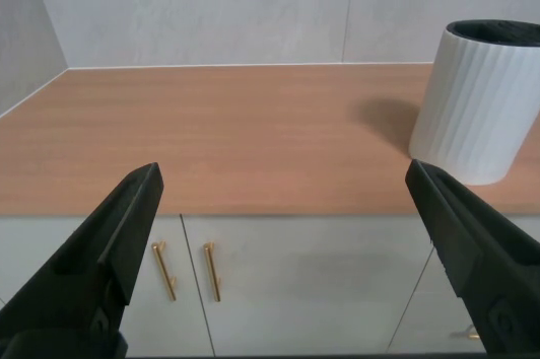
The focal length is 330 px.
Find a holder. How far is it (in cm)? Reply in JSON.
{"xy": [491, 101], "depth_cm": 41.5}
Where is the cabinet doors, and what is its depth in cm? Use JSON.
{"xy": [293, 284], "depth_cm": 61.0}
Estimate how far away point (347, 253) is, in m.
0.55
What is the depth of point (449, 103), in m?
0.45
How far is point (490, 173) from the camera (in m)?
0.48
